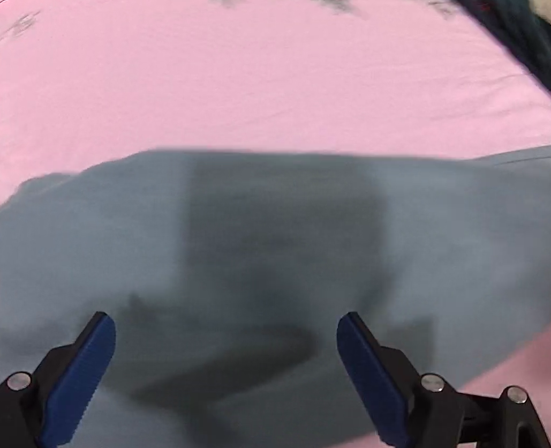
How far from the camera would you say the grey pants near column 20, row 272 is?
Answer:
About 0.133m.
How far is the pink floral bedsheet near column 225, row 74 from where the picture was taken?
Answer:
About 0.211m.
how far away is pixel column 223, row 174 from the camera in this shot
Answer:
About 0.163m.
what is distance between pixel column 140, row 65 and the pink floral bedsheet near column 225, row 74
Answer:
About 0.069m.
What's the length of the vector from pixel column 107, row 156 to the grey pants near column 20, row 272?
Answer:
About 0.088m.
What is the distance between the camera and pixel column 407, row 169?
Answer:
About 0.175m.
